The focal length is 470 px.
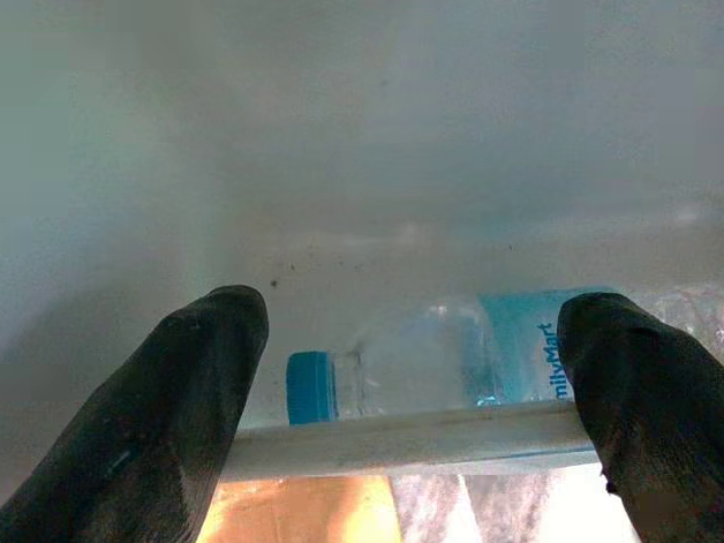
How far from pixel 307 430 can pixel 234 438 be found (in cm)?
1.3

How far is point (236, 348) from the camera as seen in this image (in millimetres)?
81

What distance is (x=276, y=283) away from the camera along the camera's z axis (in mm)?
194

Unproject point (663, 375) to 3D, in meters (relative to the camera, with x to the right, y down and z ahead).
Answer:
(0.045, 0.015, 0.068)

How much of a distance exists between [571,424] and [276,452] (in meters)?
0.06

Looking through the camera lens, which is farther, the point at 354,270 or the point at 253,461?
the point at 354,270

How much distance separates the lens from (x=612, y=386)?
79mm

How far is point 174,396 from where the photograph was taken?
6.4cm

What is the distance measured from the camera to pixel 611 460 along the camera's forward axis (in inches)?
3.10

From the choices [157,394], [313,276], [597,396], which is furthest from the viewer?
[313,276]

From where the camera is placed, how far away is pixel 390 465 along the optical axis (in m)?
0.08

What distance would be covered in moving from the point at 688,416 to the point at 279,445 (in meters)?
0.06

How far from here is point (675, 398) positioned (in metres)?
0.07

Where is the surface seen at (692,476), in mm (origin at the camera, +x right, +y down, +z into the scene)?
(44, 27, 61)

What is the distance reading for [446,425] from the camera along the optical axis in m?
0.09

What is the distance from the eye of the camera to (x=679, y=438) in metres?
0.06

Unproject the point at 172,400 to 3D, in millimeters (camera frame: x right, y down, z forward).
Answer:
(-26, 17, 63)

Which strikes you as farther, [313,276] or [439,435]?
[313,276]

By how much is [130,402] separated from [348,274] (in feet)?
0.45

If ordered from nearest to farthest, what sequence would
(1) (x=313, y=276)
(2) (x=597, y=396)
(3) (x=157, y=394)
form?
(3) (x=157, y=394)
(2) (x=597, y=396)
(1) (x=313, y=276)

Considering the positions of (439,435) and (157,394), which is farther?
(439,435)

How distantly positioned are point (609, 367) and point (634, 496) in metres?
0.02
